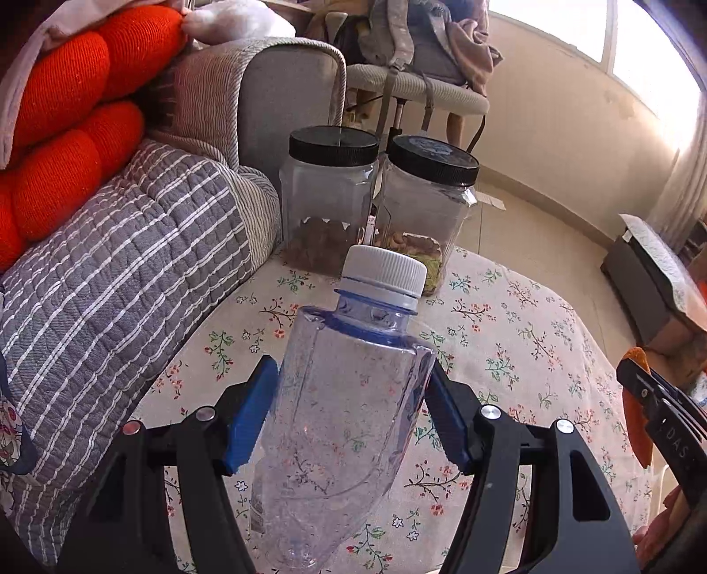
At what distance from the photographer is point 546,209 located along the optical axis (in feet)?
4.297

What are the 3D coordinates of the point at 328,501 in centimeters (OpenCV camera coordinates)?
(-0.8, 8.1, 8.2)

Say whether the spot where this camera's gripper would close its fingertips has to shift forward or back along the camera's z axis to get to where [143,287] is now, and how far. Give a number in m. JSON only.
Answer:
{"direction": "forward", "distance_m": 0.044}

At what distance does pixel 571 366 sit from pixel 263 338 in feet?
1.261

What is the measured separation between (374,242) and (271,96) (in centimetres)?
20.3

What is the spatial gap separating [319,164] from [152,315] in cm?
20.2

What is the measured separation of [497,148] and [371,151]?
152.3 cm

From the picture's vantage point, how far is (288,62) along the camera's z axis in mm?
214

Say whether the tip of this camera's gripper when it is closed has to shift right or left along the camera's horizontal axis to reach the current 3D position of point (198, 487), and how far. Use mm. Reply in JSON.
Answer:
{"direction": "left", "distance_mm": 34}

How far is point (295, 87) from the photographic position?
249 mm

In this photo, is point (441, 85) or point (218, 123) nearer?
point (218, 123)

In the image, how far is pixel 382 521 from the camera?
0.501 feet

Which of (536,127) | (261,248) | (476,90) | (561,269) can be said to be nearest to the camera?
(261,248)

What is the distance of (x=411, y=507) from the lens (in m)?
0.161

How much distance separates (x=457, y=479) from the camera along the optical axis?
178 millimetres

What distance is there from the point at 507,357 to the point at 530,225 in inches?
46.68

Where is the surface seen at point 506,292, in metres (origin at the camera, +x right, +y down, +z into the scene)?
(0.223, 0.001, 0.339)

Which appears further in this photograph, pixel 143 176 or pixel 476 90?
pixel 476 90

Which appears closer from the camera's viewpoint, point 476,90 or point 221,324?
point 221,324

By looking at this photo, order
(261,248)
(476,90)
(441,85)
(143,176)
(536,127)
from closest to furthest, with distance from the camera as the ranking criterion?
(143,176)
(261,248)
(441,85)
(476,90)
(536,127)

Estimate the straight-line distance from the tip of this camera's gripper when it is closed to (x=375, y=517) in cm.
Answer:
14.1

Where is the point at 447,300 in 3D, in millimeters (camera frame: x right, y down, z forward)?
(122, 10, 318)

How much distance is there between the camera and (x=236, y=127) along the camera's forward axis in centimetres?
21.8

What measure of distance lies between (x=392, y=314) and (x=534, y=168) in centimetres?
174.4

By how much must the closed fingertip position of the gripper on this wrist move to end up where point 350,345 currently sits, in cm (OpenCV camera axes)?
(0.1, -1.8, -4.7)

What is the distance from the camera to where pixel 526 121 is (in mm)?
1065

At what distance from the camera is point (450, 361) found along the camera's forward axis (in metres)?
0.260
